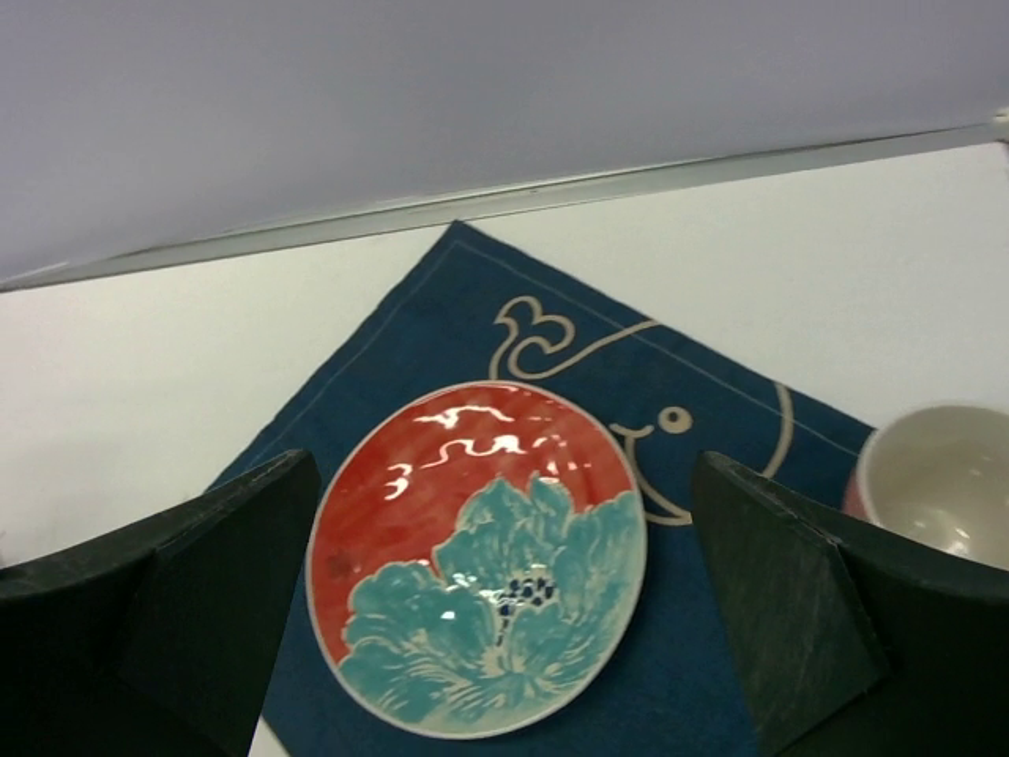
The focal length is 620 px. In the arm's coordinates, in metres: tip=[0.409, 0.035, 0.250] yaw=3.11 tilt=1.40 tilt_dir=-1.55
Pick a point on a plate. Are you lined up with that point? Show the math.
Plate: at (475, 571)
Spot straight below the gripper: (618, 619)
Offset right in the image ≈ -0.087 m
Offset up in the image ≈ 0.035 m
Image right, in the arm's axes = (cos(yaw), sin(yaw)) = (cos(3.11), sin(3.11)) = (-1.000, 0.032)
Image up, in the arm's axes = (-sin(yaw), cos(yaw)) = (-0.032, -1.000)
Move = offset right · image right + offset up · image up = -0.087 · (-1.000, 0.032) + 0.035 · (-0.032, -1.000) = (0.086, -0.038) m
New position = tip + move = (0.409, 0.035) + (0.086, -0.038) = (0.495, -0.003) m
Distance to move = √(0.086² + (-0.038)²) = 0.094 m
Lined up (within 0.02 m)? 0.094 ≥ 0.02, so no
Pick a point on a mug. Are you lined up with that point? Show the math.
Mug: at (930, 480)
Spot straight below the gripper: (618, 619)
Offset right in the image ≈ 0.158 m
Offset up in the image ≈ 0.053 m
Image right, in the arm's axes = (cos(yaw), sin(yaw)) = (cos(3.11), sin(3.11)) = (-1.000, 0.032)
Image up, in the arm's axes = (-sin(yaw), cos(yaw)) = (-0.032, -1.000)
Move = offset right · image right + offset up · image up = 0.158 · (-1.000, 0.032) + 0.053 · (-0.032, -1.000) = (-0.160, -0.048) m
New position = tip + move = (0.409, 0.035) + (-0.160, -0.048) = (0.249, -0.013) m
Distance to move = √((-0.160)² + (-0.048)²) = 0.167 m
Lined up (within 0.02 m)? 0.167 ≥ 0.02, so no
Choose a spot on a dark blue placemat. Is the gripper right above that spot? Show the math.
Dark blue placemat: at (481, 311)
Spot straight below the gripper: (618, 619)
Offset right in the image ≈ -0.090 m
Offset up in the image ≈ 0.238 m
Image right, in the arm's axes = (cos(yaw), sin(yaw)) = (cos(3.11), sin(3.11)) = (-1.000, 0.032)
Image up, in the arm's axes = (-sin(yaw), cos(yaw)) = (-0.032, -1.000)
Move = offset right · image right + offset up · image up = -0.090 · (-1.000, 0.032) + 0.238 · (-0.032, -1.000) = (0.082, -0.241) m
New position = tip + move = (0.409, 0.035) + (0.082, -0.241) = (0.491, -0.206) m
Distance to move = √(0.082² + (-0.241)²) = 0.255 m
Lined up (within 0.02 m)? 0.255 ≥ 0.02, so no
